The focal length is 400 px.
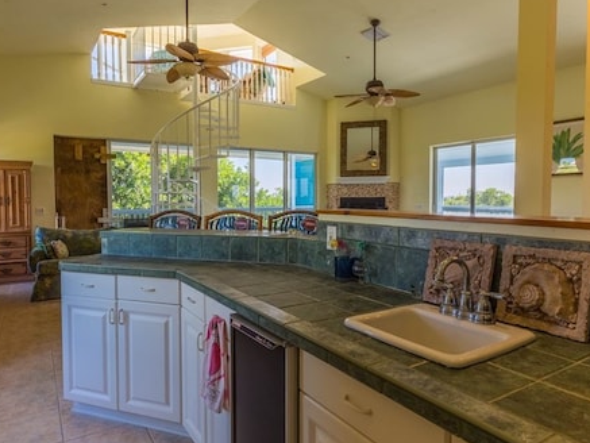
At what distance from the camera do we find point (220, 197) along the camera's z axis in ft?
24.8

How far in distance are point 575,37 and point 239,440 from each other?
5.87 meters

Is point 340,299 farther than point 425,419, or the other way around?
point 340,299

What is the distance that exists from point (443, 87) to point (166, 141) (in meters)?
4.79

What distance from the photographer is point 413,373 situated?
97cm

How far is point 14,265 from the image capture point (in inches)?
215

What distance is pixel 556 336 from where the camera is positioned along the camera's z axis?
1233 millimetres

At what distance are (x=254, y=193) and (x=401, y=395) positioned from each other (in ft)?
23.7

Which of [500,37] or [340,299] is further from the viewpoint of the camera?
[500,37]

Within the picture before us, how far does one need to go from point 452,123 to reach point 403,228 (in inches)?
249

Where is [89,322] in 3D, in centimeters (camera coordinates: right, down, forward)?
(-116, 56, 219)

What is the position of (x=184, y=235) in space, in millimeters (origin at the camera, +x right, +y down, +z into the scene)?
(-722, 90, 2561)

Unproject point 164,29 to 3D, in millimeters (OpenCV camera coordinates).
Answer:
(-2265, -3316, 6727)

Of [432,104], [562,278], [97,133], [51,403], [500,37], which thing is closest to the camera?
[562,278]

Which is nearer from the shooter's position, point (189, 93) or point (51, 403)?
point (51, 403)

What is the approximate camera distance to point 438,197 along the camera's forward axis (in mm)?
7830

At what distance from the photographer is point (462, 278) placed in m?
1.47

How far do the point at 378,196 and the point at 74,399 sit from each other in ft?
22.1

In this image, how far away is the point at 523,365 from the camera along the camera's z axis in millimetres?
1051

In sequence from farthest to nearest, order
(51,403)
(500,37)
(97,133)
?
(97,133) → (500,37) → (51,403)

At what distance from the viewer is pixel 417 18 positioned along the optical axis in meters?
4.90

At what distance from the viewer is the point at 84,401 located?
7.37 ft

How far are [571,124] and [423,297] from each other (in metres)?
5.48
